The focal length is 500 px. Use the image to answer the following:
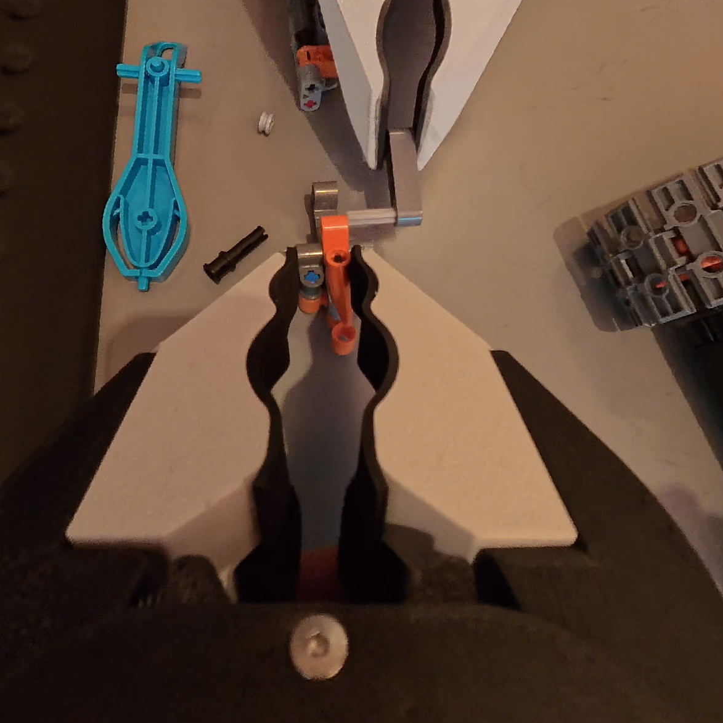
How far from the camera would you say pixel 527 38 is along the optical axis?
0.664 ft

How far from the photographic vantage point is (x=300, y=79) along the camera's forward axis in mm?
165

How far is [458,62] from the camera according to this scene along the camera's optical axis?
0.134 meters

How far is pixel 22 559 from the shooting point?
0.061 m

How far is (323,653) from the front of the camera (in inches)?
2.25

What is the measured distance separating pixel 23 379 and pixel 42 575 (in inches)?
3.43

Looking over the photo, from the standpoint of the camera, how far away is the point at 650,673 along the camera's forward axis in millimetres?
58

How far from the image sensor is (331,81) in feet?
0.577

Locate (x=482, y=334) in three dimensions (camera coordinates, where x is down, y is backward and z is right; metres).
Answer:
(-0.011, -0.174, 0.040)

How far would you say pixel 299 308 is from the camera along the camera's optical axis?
6.36 inches

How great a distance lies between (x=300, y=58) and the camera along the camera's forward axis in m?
0.163

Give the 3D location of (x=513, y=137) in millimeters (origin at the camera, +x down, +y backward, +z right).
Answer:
(-91, -192, 59)

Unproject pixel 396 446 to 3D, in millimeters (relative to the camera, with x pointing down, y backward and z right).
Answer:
(12, -78, 5)
